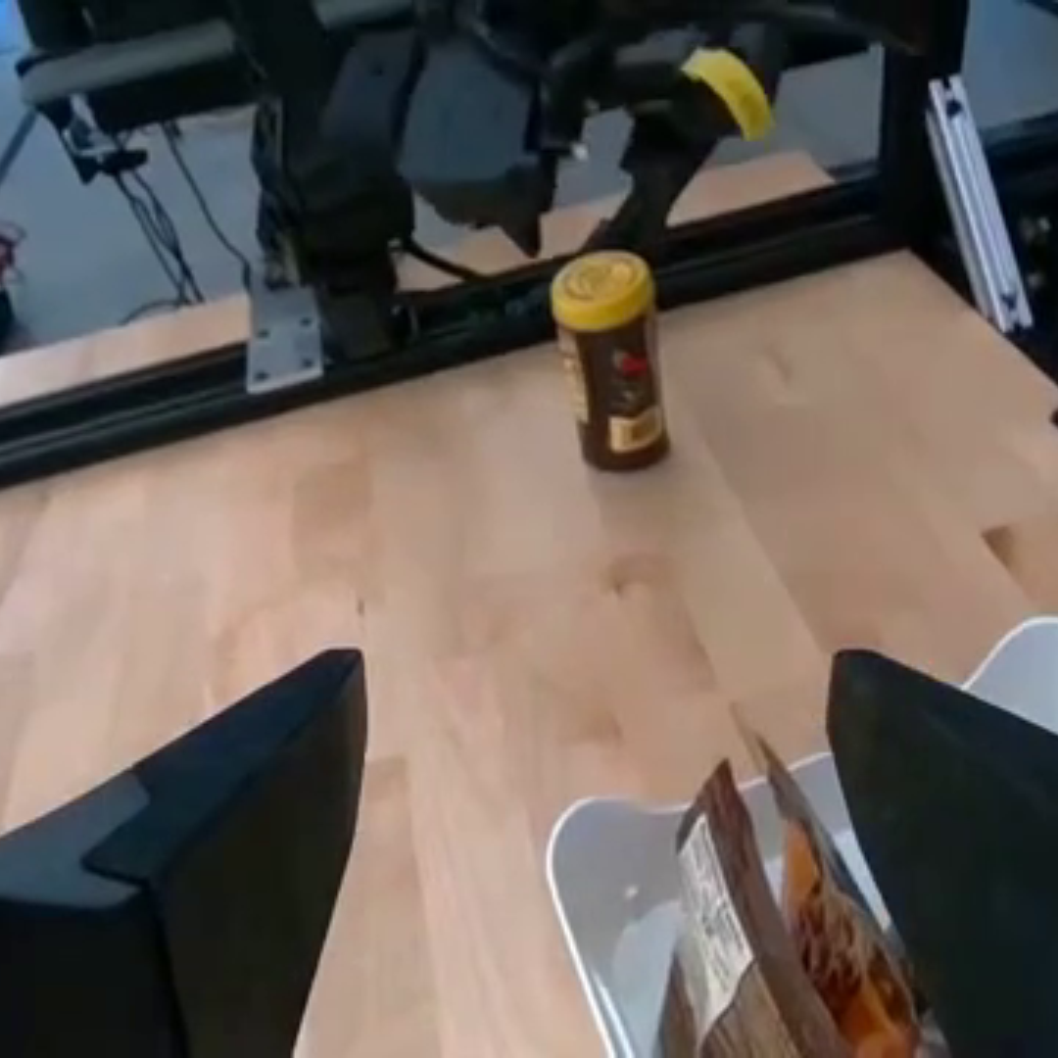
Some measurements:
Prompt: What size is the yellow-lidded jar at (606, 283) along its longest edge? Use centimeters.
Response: 11.1

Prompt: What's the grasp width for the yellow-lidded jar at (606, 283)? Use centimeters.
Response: 4.5

